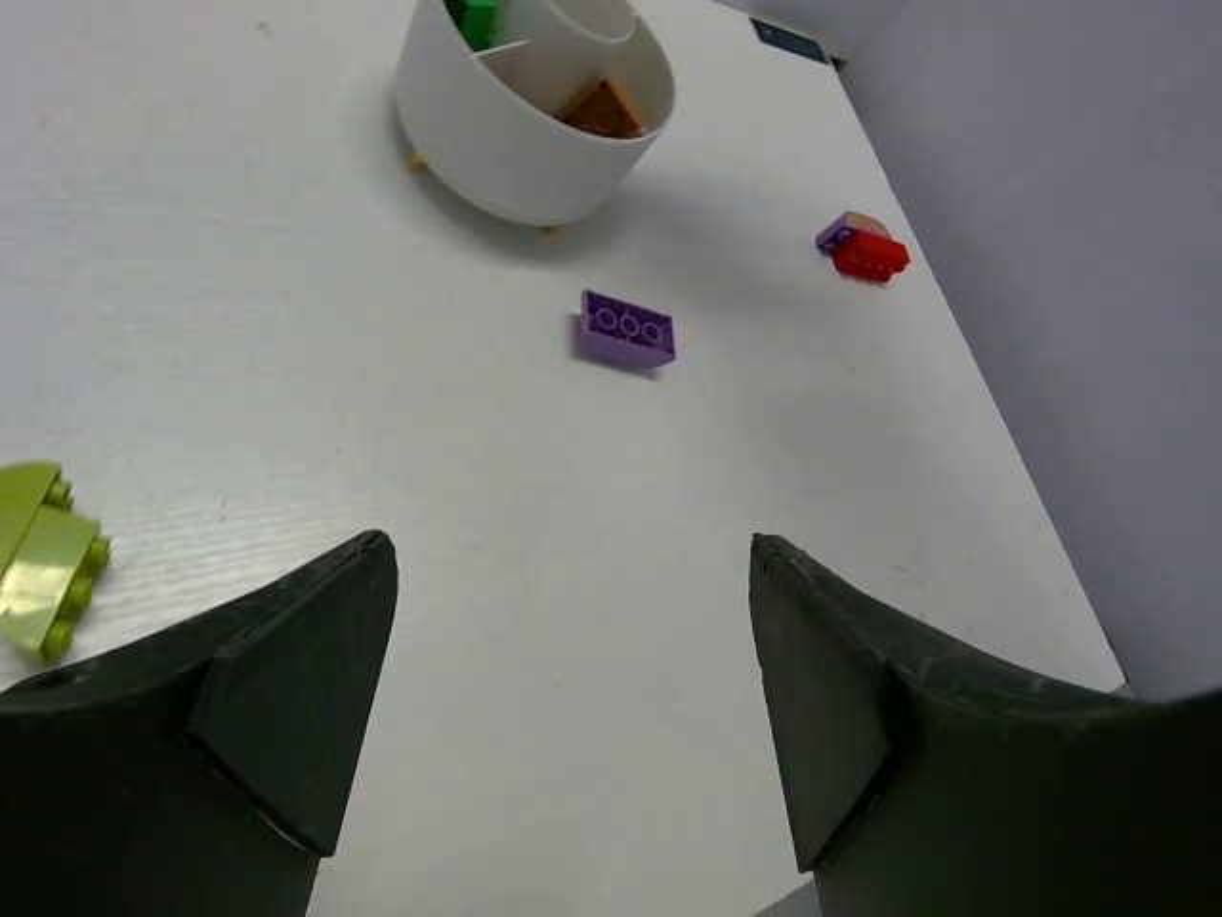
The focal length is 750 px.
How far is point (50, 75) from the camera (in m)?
0.349
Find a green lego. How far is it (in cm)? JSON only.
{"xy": [478, 33], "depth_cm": 39.6}
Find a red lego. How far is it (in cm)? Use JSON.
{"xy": [867, 256], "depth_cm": 62.7}
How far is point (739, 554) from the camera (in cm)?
45.6
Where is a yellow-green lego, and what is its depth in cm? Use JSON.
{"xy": [52, 549], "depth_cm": 25.3}
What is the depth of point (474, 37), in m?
0.397
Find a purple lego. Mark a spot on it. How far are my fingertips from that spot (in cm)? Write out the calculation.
Where the fingertips would meet: at (569, 550), depth ≈ 14.9 cm
Purple lego: at (631, 335), depth ≈ 44.8 cm
Ahead = object depth − fingertip depth = 44.8 − 14.9 = 29.9 cm
Right of the fingertips ≈ 2.6 cm
Down from the fingertips ≈ -9.5 cm
Total distance = √(ahead² + right² + down²) = √(29.9² + 2.6² + (-9.5)²) = 31.5 cm
